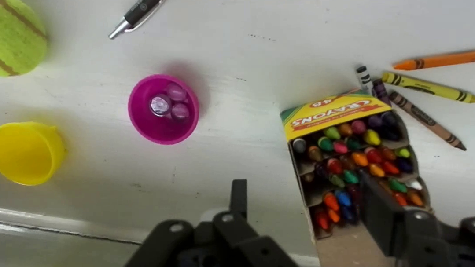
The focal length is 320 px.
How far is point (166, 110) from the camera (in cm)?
29.6
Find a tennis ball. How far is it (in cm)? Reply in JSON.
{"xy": [2, 36], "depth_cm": 23.2}
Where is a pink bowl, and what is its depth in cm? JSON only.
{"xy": [138, 115], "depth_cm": 28.0}
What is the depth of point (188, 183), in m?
0.331
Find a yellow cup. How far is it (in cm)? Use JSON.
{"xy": [26, 152], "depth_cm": 31.3}
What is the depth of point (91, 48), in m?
0.287
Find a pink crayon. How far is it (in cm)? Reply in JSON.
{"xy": [340, 147], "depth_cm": 20.6}
